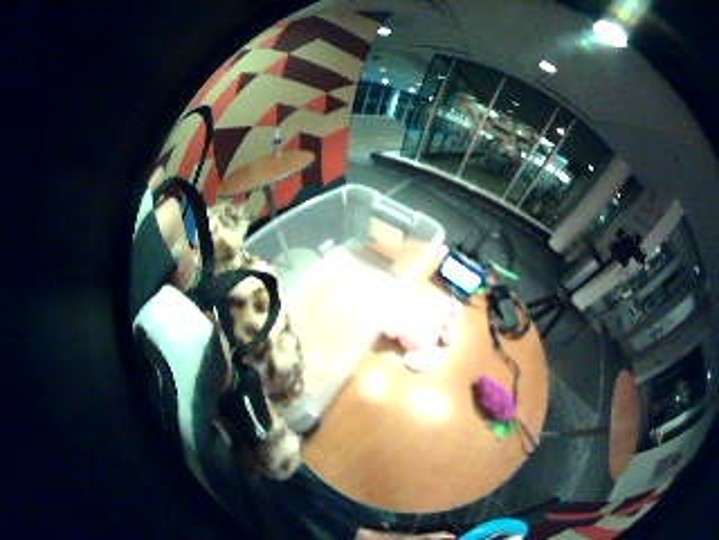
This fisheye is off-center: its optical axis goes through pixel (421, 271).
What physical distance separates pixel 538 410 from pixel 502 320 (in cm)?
30.0

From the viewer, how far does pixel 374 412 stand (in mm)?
278

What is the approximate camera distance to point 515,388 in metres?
0.373

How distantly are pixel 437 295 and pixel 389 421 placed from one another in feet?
1.087

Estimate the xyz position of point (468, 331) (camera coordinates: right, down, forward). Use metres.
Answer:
(0.122, 0.155, 0.454)

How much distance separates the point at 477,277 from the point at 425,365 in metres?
0.248

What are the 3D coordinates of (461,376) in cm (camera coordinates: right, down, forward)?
(9.2, 23.9, 37.2)

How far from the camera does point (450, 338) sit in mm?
426

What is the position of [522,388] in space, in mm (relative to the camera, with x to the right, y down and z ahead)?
(274, 315, 386)

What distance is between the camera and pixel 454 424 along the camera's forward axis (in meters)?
0.296

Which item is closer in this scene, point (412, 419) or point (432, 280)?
point (412, 419)

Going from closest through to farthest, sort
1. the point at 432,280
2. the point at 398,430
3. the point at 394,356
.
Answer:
the point at 398,430, the point at 394,356, the point at 432,280

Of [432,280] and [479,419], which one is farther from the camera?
[432,280]

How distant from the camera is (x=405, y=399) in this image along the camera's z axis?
314 mm

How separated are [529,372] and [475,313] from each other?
247 millimetres

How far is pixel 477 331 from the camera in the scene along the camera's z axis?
462 mm

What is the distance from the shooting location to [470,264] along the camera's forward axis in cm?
45.5

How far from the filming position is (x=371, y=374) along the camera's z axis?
329 millimetres

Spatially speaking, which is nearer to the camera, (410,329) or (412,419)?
(412,419)

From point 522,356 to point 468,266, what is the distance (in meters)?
0.315

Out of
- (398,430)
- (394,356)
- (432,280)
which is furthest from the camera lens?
(432,280)

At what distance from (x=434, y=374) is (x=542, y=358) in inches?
14.65

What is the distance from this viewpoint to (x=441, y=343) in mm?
414
